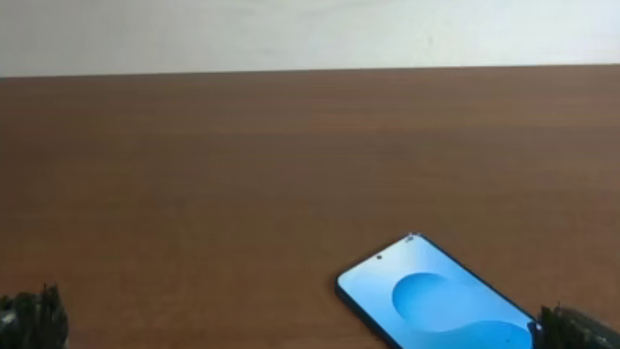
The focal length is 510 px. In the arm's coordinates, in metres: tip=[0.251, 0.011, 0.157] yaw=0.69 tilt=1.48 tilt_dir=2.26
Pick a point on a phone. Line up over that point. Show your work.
Phone: at (437, 313)
Spot straight below the gripper: below the picture
Error right in the picture ~ 0.070 m
Error up in the picture ~ 0.143 m
Picture right, in the arm's axes = (cos(yaw), sin(yaw)) = (cos(0.69), sin(0.69)) = (0.771, 0.637)
Picture up, in the arm's axes = (-sin(yaw), cos(yaw)) = (-0.637, 0.771)
Move = error right * picture right + error up * picture up = 0.070 * (0.771, 0.637) + 0.143 * (-0.637, 0.771) = (-0.037, 0.155) m
New position = tip + move = (0.251, 0.011) + (-0.037, 0.155) = (0.214, 0.166) m
Distance to move = sqrt((-0.037)**2 + 0.155**2) = 0.159 m
Lined up before moving (within 0.02 m)? 0.159 >= 0.02, so no
